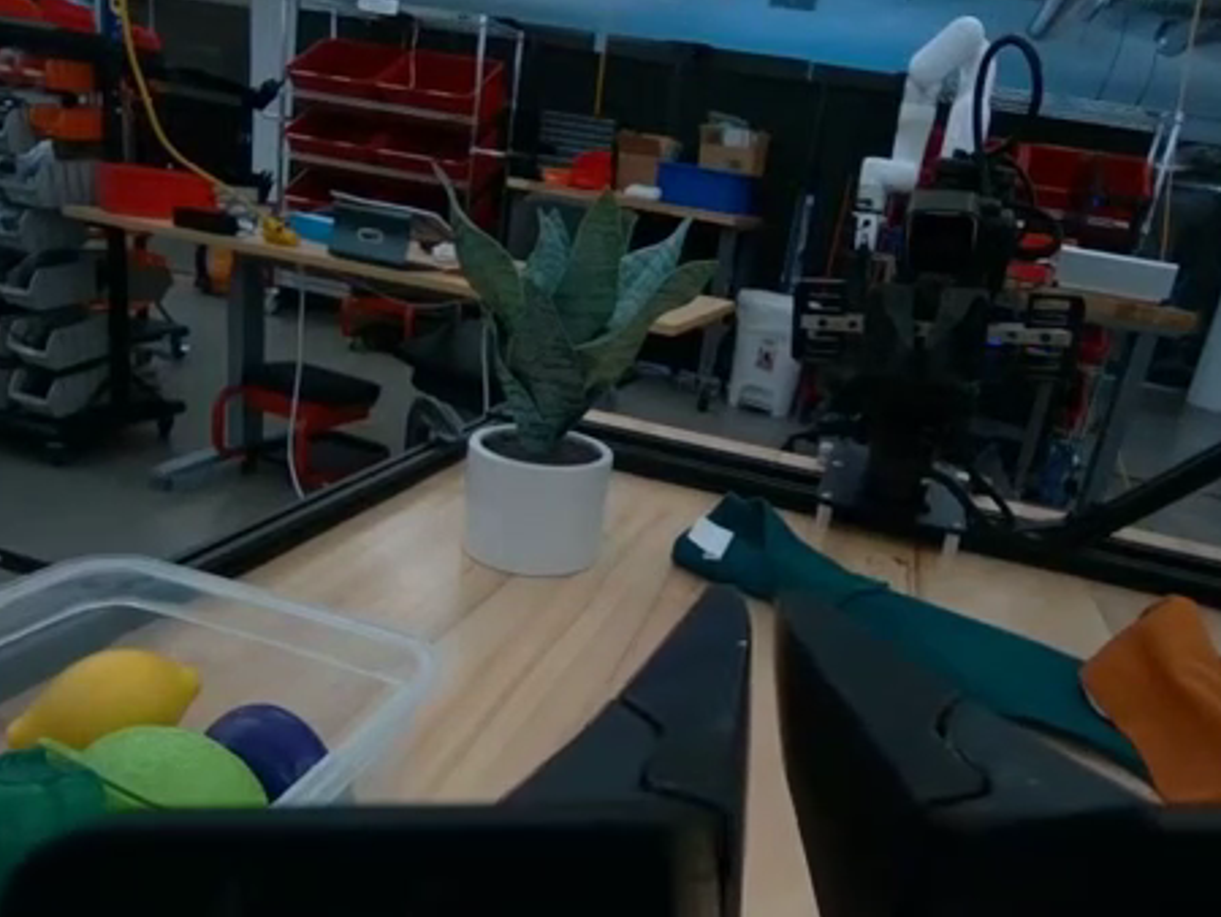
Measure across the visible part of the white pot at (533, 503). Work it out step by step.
Actual size ≈ 9.1 cm
Edges: (467, 492), (604, 513)
Apparent size = √((604 − 467)² + (513 − 492)²) = 139 px
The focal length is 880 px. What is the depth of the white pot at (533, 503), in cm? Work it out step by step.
Depth = focal length × actual size / apparent size = 880 × 9.1 / 139 = 57.6 cm
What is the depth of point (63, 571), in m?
0.35
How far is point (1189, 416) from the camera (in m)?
5.17
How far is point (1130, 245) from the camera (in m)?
3.46
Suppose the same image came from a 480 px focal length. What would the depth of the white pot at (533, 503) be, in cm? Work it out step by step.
Depth = focal length × actual size / apparent size = 480 × 9.1 / 139 = 31.4 cm
